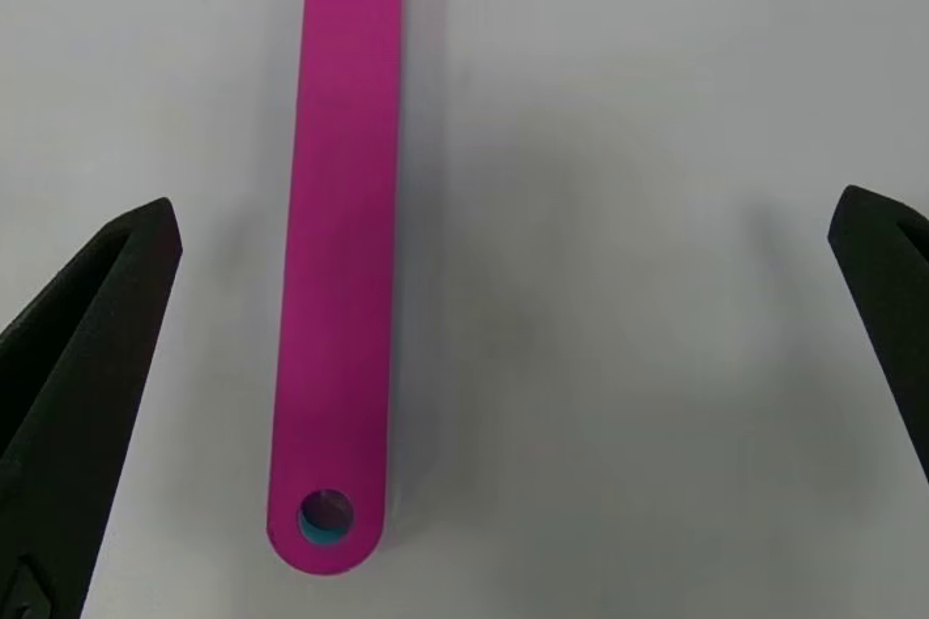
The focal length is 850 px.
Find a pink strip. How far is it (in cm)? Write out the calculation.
Location: (337, 263)
Edge pixels: (288, 238), (394, 245)
Size in the image = sqrt((394 - 288)**2 + (245 - 238)**2) = 106 px
Physical size ~ 1.9 cm
Depth = focal length * physical size / size in the image = 850 * 1.9 / 106 = 15.2 cm
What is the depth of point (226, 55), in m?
0.18
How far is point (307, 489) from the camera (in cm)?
14.3
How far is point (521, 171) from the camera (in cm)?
17.6
